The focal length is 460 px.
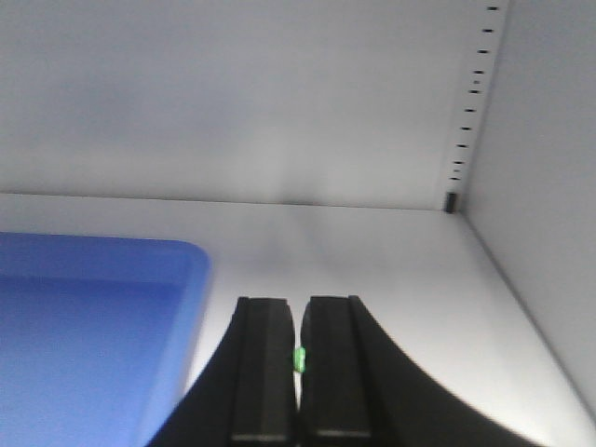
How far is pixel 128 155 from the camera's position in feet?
1.695

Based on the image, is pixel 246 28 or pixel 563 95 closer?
pixel 563 95

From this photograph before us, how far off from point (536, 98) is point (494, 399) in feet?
0.803

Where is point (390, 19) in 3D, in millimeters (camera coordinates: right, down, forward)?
(90, -184, 449)

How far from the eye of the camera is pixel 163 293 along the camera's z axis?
1.252 ft

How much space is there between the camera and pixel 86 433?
272 millimetres

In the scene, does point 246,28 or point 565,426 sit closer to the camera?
point 565,426

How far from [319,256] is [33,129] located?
339 mm

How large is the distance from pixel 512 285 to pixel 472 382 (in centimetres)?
13.0

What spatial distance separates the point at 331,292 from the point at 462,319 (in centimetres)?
10.8

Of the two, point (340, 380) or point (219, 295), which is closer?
point (340, 380)

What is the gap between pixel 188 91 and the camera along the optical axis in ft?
1.583

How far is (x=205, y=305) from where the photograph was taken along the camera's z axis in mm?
377

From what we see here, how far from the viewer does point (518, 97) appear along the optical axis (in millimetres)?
423

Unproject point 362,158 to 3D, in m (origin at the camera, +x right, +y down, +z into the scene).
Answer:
(0.073, -0.057, 0.519)

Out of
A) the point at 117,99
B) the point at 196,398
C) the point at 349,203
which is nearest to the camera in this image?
the point at 196,398

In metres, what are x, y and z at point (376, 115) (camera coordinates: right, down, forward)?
(0.085, -0.101, 0.494)

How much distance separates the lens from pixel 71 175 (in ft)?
1.736

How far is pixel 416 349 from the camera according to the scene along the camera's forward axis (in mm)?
349

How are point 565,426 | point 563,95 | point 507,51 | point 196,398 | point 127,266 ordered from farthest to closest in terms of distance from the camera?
point 507,51 > point 127,266 > point 563,95 > point 565,426 > point 196,398

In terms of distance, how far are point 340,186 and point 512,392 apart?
0.282 metres

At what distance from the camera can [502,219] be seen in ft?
1.457

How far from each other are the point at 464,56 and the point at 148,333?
0.389 meters
